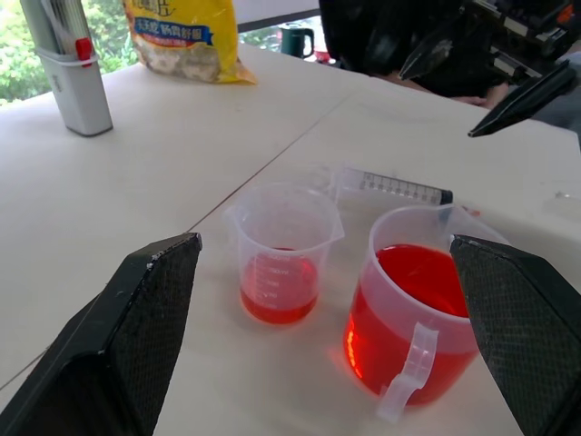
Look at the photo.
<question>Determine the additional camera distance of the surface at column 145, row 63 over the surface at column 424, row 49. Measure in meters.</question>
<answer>Depth difference is 0.355 m.</answer>
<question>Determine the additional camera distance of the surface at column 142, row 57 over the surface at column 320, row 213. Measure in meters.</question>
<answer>Depth difference is 0.354 m.</answer>
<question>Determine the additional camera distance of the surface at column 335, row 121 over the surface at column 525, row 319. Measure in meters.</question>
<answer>Depth difference is 0.476 m.</answer>
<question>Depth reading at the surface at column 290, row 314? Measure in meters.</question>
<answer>I'd estimate 0.267 m.</answer>
